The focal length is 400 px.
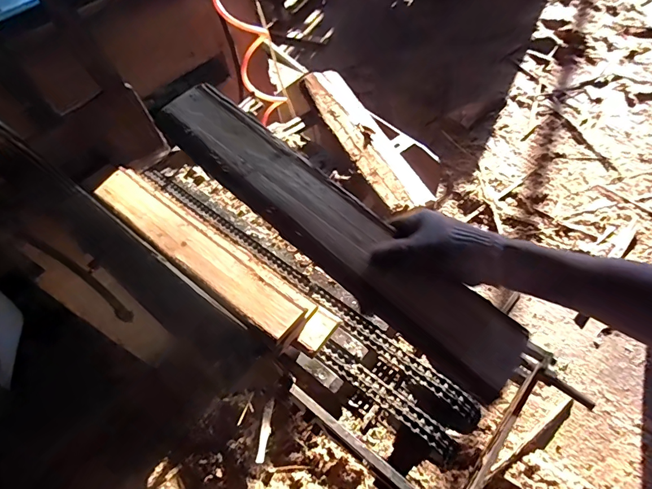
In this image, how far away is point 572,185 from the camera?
1795 mm

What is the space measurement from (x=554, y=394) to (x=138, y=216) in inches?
52.32

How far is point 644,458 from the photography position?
114.5 centimetres

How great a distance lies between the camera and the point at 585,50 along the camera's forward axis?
2.296 meters

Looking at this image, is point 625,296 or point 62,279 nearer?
point 625,296

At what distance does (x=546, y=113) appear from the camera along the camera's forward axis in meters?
2.057

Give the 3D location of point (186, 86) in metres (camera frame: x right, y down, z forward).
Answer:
(-0.411, -0.467, 1.229)

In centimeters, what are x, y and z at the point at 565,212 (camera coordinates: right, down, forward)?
(106.2, -14.1, 171.9)

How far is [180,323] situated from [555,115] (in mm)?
2139

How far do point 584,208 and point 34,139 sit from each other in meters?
1.914

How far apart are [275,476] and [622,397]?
1.143 m

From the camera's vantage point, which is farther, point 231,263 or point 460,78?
point 460,78

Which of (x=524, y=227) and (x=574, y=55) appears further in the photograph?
(x=574, y=55)

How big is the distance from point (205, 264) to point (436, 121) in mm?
1717

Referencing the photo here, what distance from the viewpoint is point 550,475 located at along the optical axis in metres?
1.154

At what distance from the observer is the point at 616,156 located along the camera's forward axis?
1.864m

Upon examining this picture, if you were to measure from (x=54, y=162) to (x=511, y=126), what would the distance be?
201.6 cm

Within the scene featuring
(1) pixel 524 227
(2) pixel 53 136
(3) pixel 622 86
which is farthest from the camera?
(3) pixel 622 86

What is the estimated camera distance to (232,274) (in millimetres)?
603

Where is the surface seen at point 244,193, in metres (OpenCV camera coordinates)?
(-0.090, -0.057, 0.463)

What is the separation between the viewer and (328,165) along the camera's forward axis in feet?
2.756

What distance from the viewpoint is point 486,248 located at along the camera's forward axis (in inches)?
16.25

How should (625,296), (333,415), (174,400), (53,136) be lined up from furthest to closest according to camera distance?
(174,400), (53,136), (333,415), (625,296)
